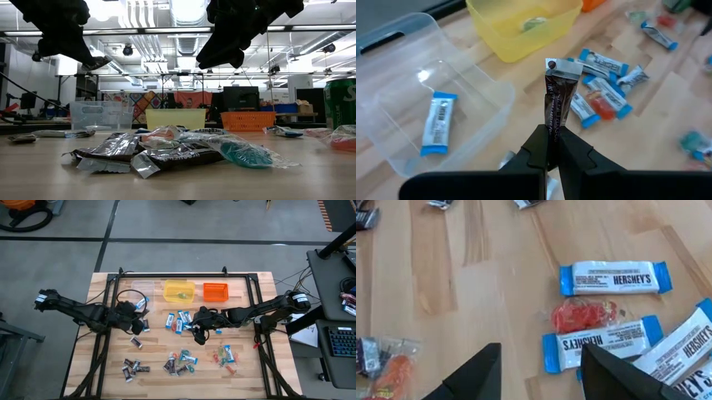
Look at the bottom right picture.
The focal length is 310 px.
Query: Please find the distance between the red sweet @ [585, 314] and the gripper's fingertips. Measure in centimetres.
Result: 14.5
